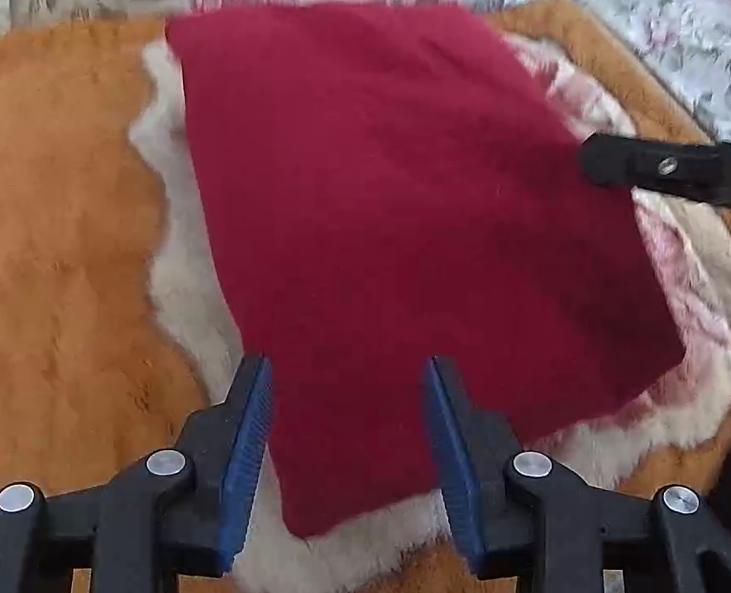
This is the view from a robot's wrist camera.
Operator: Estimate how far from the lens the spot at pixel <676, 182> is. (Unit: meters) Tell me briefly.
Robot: 0.152m.
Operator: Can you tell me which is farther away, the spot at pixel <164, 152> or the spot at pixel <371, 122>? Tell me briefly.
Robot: The spot at pixel <164, 152>, I'd say.
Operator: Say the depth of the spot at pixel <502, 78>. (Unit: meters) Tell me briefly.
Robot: Around 0.236m.
